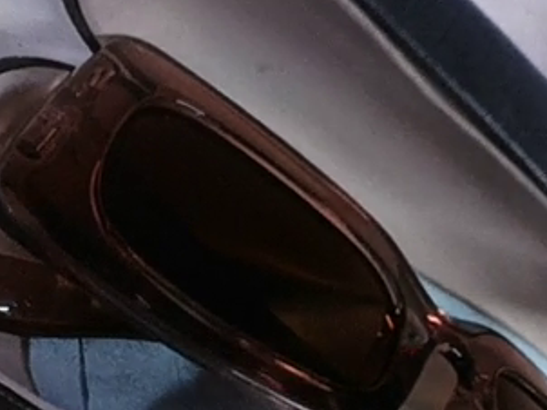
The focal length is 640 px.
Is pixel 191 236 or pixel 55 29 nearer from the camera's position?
pixel 191 236

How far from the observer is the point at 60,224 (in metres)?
0.07

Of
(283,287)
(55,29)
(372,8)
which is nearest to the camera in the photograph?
(372,8)

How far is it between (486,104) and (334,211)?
1.10 inches

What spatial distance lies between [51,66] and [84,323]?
1.92 inches

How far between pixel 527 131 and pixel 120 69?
0.05 meters

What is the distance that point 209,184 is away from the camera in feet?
0.25

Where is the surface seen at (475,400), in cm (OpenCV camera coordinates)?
(2.9, 2.9, 8.7)

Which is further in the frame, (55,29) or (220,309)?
(55,29)

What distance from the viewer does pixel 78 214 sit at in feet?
0.24

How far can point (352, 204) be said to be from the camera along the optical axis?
0.272 feet

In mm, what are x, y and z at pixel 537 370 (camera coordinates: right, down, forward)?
(41, 26, 93)

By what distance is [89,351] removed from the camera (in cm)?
7.5

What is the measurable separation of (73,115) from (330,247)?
1.42 inches

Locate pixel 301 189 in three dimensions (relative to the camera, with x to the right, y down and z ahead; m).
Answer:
(0.004, -0.002, 0.080)

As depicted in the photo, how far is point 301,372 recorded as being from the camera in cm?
7.8

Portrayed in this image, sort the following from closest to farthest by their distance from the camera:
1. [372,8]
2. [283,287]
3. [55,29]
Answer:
[372,8] → [283,287] → [55,29]

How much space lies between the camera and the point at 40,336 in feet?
0.24

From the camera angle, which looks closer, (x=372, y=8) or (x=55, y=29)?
(x=372, y=8)

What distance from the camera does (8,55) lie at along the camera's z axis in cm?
10.2

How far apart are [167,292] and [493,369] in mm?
50

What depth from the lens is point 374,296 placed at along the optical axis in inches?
3.23

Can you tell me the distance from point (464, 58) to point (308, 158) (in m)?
0.03
